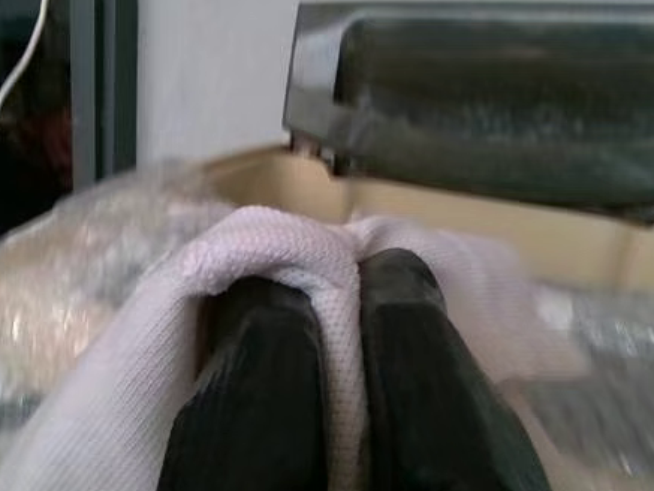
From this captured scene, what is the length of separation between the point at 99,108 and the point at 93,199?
1.875 feet

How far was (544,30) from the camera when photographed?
1.705 feet

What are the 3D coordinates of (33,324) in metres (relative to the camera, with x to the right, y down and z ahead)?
(-0.150, 0.040, 0.300)

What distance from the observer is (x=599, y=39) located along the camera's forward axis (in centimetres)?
50.2

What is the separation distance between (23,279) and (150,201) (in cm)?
8.6

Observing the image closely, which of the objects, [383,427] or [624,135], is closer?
[383,427]

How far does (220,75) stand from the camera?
868 millimetres

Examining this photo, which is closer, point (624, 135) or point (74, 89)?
point (624, 135)

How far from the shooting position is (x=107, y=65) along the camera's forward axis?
87.4 cm

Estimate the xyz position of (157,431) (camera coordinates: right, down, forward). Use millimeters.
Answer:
(-21, 23, 73)

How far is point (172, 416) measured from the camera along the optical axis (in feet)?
0.243

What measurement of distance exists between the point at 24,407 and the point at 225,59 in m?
0.659

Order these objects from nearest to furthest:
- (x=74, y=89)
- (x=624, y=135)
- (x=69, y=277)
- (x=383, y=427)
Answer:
1. (x=383, y=427)
2. (x=69, y=277)
3. (x=624, y=135)
4. (x=74, y=89)

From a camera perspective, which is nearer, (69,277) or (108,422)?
(108,422)

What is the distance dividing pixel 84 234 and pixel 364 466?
308 mm

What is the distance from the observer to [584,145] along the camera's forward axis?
20.41 inches

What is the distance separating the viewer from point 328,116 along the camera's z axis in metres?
0.611

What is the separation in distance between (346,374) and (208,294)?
0.020 metres

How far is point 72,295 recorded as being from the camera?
0.984 feet

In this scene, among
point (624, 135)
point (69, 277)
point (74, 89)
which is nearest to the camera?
point (69, 277)

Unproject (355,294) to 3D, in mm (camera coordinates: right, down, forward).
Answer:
(3, 6, 79)

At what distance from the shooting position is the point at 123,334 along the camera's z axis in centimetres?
7.6

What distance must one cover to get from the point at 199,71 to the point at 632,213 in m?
0.615
